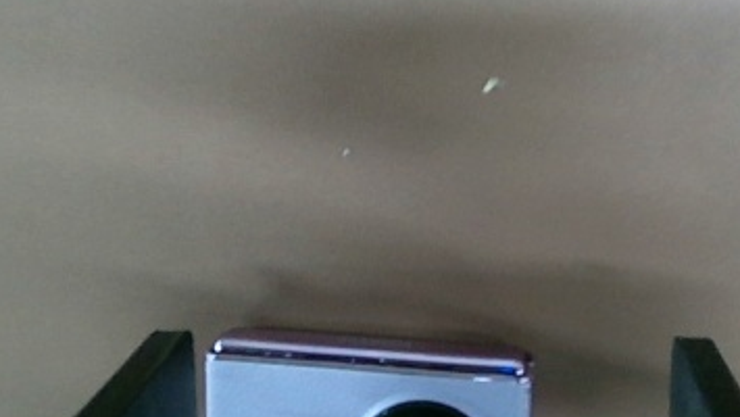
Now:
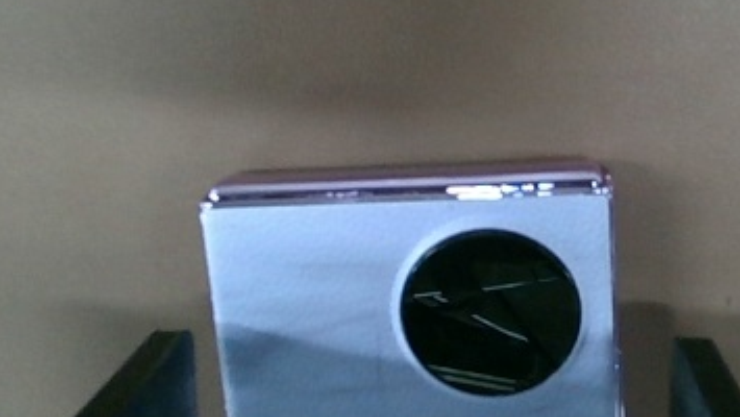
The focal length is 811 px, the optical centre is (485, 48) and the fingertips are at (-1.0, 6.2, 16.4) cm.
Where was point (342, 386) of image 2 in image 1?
out of view
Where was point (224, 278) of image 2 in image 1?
[220, 414]
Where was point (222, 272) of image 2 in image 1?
[219, 409]
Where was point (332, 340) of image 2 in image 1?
out of view
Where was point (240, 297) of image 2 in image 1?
out of view
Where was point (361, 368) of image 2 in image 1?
out of view
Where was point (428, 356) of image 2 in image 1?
out of view
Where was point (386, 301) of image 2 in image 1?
out of view
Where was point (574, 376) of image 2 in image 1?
out of view
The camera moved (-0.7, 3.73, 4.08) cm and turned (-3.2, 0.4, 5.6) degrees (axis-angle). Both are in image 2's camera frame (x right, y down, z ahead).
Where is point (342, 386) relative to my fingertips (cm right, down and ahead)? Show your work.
Same point in image 1: out of view, so can't triangulate
Depth ≈ 14.8 cm
Right of the camera = (x - centre x) * depth / focal length = (342 - 485) * 14.8 / 811 = -2.6 cm
Down from the camera = (y - centre y) * depth / focal length = (386 - 48) * 14.8 / 811 = 6.2 cm
Offset = (right, down, depth) - fingertips = (-2.6, 6.2, 14.8) - (-1.0, 6.2, 16.4) = (-1.6, 0.0, -1.6) cm
Would closing now pinch that exact spot? yes
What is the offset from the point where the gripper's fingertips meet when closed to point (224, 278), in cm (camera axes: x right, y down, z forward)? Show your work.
Same point in image 1: (220, 414)
Lens distortion: small
With the camera's turn undone = (220, 414) rotated by (3.2, -0.4, -5.6) degrees = (254, 385)
Parallax in y = 385 - 278 = 107 px
Pixels from centre = 385 - 48 = 337 px
Depth = (focal length * move down - pixels from centre * move ahead) / parallax = (811 * 3.73 - 337 * 4.08) / 107 = (3025.03 - 1374.96) / 107 = 1650.07 / 107 = 15.4 cm
Right of the camera = (x - centre x) * depth / focal length = (224 - 485) * 15.4 / 811 = -5.0 cm
Down from the camera = (y - centre y) * depth / focal length = (278 - 48) * 15.4 / 811 = 4.4 cm
Offset = (right, down, depth) - fingertips = (-5.0, 4.4, 15.4) - (-1.0, 6.2, 16.4) = (-4.0, -1.8, -1.0) cm
Would closing now pinch that exact spot? no
